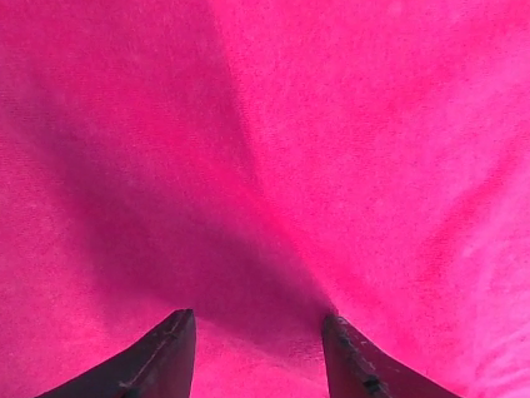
From the end effector fingertips to the cloth located at (409, 144) it is 7.1 cm.
